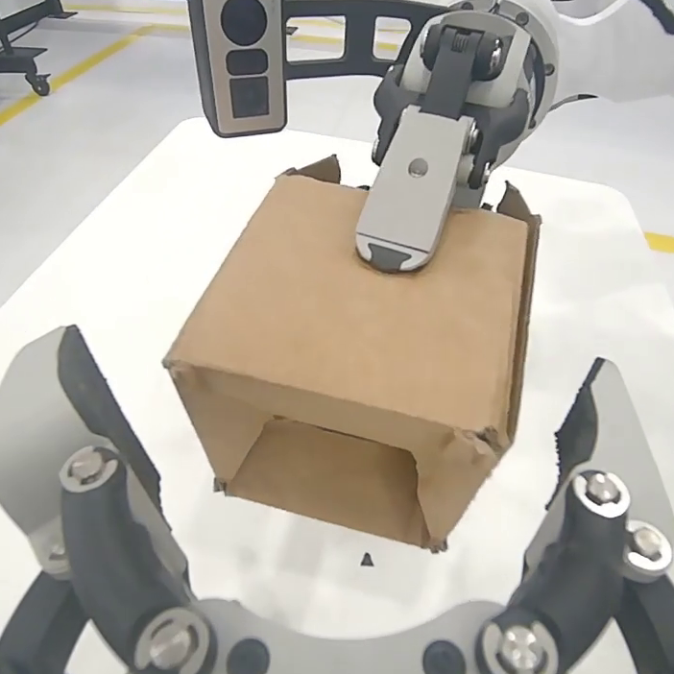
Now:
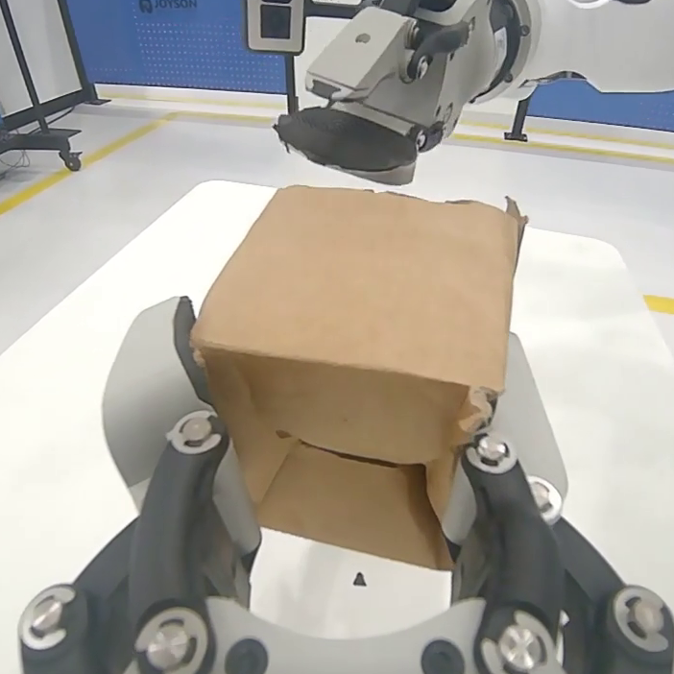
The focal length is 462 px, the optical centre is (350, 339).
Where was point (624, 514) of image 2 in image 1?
hidden
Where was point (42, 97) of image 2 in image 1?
[3, 12]
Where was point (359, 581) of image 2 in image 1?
[366, 561]
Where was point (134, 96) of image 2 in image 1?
[103, 7]
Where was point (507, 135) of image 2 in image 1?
hidden
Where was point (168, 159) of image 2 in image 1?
[144, 81]
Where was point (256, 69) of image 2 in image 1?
out of view
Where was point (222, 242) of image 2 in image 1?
[213, 193]
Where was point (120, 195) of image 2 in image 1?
[95, 123]
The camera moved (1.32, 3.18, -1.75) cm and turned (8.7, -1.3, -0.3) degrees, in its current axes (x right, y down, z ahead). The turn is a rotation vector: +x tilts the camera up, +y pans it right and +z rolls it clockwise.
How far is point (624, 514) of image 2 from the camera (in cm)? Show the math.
Same point in image 1: hidden, so can't triangulate
Depth by eye ≈ 30.7 cm
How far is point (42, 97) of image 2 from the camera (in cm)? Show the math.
Same point in image 1: (3, 12)
Lens distortion: too large to triangulate
Depth by eye ≈ 279.9 cm
